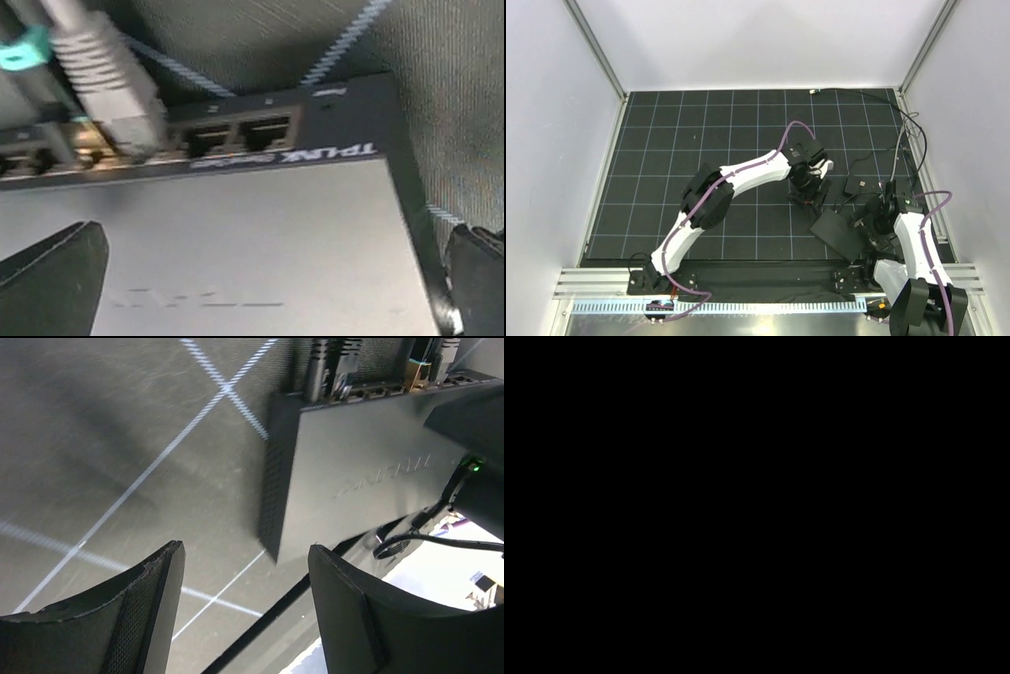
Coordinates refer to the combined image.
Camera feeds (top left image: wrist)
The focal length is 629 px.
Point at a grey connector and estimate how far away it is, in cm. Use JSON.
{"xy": [112, 82], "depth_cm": 13.0}
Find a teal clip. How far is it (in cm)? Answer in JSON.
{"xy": [13, 50], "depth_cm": 13.0}
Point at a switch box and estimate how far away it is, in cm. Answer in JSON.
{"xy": [205, 250], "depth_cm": 15.5}
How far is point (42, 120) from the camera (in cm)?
14.7
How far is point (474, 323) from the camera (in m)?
0.137
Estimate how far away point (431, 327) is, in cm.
16.2
